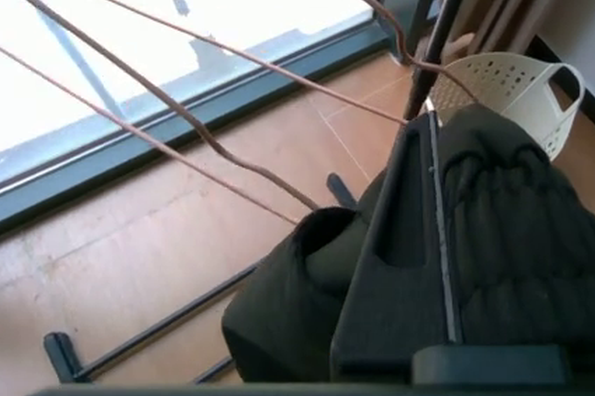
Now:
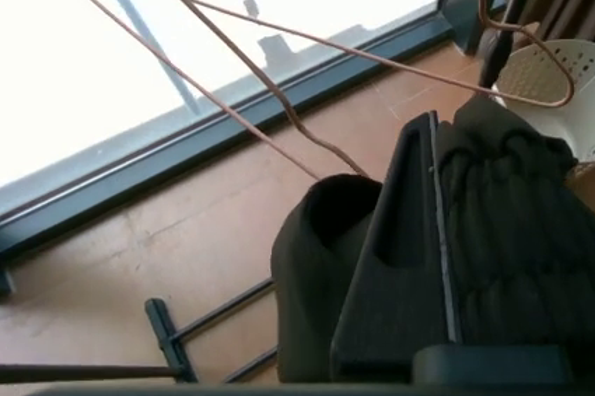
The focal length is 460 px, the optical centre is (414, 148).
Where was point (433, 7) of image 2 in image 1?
[368, 16]
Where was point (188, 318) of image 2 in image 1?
[96, 352]
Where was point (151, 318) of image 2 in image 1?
[52, 355]
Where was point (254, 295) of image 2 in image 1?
[172, 324]
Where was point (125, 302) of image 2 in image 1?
[20, 338]
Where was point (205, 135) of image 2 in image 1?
[119, 148]
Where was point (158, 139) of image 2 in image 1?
[64, 153]
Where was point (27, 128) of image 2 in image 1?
out of view
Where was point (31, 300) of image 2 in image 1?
out of view
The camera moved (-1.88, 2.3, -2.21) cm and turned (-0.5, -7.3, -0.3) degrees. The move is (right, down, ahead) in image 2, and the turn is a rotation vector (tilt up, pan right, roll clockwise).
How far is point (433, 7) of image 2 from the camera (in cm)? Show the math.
In image 1: (368, 16)
Lens distortion: small
Corrected for the turn = (368, 16) rotated by (0.5, 7.3, 0.3) degrees = (427, 12)
Disparity in x = 427 - 433 = -6 px, too small to triangulate
Estimated depth ~ 163.7 cm
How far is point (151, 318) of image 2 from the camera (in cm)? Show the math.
In image 1: (52, 355)
Lens distortion: small
Corrected for the turn = (52, 355) rotated by (0.5, 7.3, 0.3) degrees = (139, 331)
Disparity in y = 331 - 318 = 13 px
Pixels from centre = 331 - 148 = 183 px
Depth = (focal length * move down - pixels from centre * move ahead) / disparity = (460 * 2.3 - 183 * (-2.21)) / 13 = (1058 - (-404.43)) / 13 = 1462.43 / 13 = 112.5 cm
